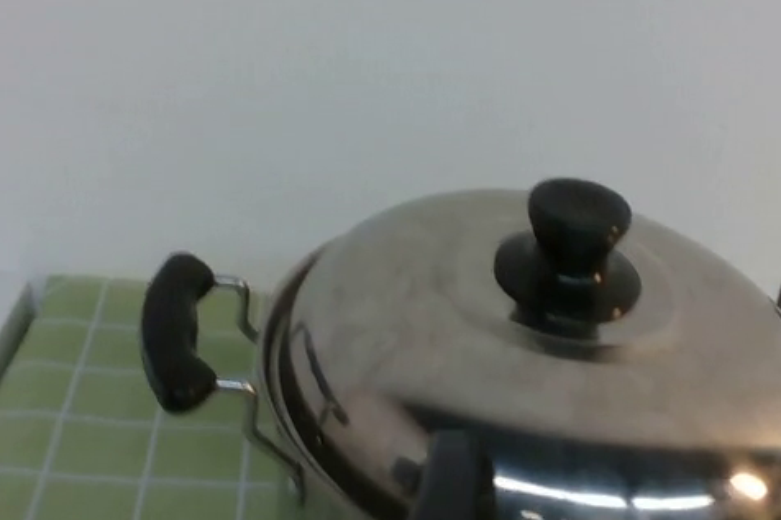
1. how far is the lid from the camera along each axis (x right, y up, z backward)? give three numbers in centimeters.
8.7, -4.8, -33.3
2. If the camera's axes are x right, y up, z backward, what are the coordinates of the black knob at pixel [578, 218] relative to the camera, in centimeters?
6.9, 1.3, -34.8
